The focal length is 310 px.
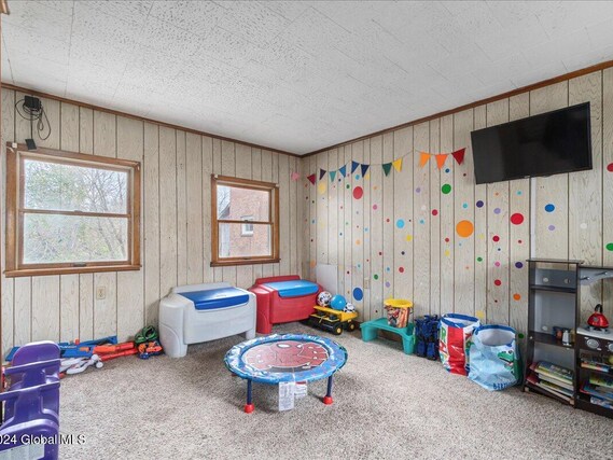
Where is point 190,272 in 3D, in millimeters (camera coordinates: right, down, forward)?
(-1387, 504, 3816)

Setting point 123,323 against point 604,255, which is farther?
point 123,323

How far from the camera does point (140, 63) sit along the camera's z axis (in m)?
2.38

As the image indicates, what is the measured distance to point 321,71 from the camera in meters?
2.44

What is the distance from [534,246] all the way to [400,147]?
1736 millimetres

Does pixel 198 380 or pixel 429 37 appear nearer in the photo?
pixel 429 37

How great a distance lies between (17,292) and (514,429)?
4.03 metres

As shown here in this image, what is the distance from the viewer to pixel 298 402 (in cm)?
226

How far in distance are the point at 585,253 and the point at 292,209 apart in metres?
3.47

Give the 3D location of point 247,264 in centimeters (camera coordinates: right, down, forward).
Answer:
(-80, 47, 429)

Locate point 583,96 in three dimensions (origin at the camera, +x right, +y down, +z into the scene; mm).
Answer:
(2171, -1046, 2343)

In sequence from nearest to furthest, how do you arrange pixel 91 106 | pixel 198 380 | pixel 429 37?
1. pixel 429 37
2. pixel 198 380
3. pixel 91 106

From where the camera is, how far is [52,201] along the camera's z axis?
309cm

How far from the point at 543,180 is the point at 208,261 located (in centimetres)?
362

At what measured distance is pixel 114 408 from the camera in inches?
88.5

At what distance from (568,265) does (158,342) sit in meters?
3.90

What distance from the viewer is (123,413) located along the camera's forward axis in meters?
2.19

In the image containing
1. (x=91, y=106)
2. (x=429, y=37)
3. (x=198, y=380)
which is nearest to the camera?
(x=429, y=37)

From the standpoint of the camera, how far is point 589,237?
2.32m

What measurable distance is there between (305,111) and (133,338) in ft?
9.87

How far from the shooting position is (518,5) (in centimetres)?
171

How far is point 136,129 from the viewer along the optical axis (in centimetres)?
347

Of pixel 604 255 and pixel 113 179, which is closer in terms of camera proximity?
pixel 604 255
